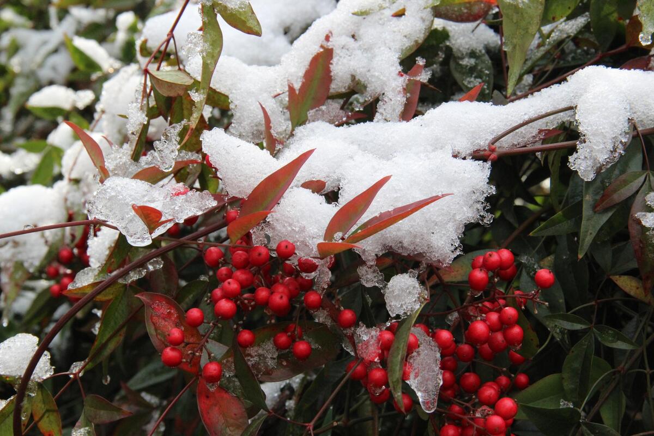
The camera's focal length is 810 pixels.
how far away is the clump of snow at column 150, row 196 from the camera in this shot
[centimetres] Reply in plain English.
I'd say 34.3 centimeters.
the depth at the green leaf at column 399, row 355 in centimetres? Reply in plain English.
About 29.7 centimeters from the camera.
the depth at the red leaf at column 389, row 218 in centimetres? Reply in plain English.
Depth: 29.9 centimeters.
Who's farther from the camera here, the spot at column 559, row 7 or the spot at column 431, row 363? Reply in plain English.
the spot at column 559, row 7
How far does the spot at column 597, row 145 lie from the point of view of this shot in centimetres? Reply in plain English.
33.7 centimeters.
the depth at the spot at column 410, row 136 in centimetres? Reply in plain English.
36.1 centimeters, roughly.
